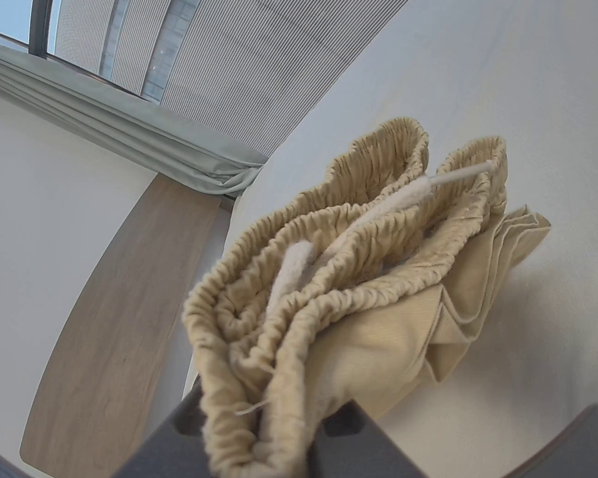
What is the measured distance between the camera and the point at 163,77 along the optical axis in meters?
0.895

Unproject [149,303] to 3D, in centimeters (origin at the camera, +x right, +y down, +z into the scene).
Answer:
(-57.4, 26.4, 80.4)

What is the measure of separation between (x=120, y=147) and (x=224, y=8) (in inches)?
33.29

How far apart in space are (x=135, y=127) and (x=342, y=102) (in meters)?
0.965

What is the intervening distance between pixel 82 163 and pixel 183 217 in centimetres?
66.9

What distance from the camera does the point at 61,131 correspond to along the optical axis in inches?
34.24

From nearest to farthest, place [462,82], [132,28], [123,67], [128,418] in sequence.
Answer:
1. [462,82]
2. [128,418]
3. [132,28]
4. [123,67]

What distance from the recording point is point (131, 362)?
0.663 metres

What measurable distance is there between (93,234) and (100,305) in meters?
0.346

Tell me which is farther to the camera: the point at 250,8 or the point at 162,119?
the point at 162,119

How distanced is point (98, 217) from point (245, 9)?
1.137m

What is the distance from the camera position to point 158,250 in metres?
0.923

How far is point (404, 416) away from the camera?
0.180 m

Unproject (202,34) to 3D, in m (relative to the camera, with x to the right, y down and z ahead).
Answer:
(-0.398, -0.902, 0.770)

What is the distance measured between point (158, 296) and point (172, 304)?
0.068 metres

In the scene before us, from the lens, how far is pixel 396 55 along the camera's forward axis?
0.497 meters

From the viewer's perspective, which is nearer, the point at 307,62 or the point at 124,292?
the point at 124,292

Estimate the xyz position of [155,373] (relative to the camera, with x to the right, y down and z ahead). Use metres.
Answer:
(-0.497, 0.496, 0.697)

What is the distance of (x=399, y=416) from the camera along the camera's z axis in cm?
18.3

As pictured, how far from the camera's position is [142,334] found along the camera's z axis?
28.89 inches

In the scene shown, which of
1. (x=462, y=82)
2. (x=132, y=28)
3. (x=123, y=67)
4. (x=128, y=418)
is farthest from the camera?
(x=123, y=67)

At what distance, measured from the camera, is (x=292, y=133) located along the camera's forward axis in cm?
97.0
